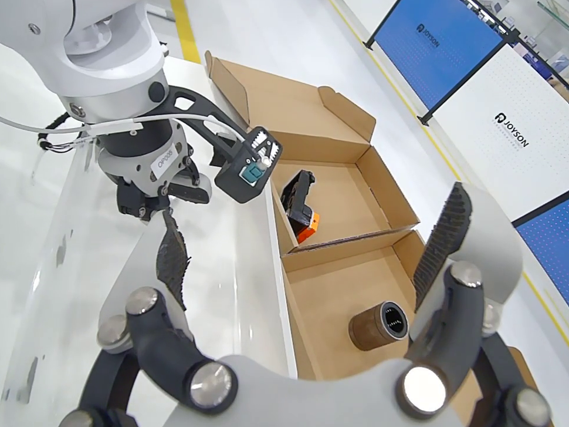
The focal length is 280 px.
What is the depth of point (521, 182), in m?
2.48
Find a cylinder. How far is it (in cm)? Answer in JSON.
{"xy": [382, 325], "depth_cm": 36.1}
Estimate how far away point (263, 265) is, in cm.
31.8
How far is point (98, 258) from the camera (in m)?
0.30
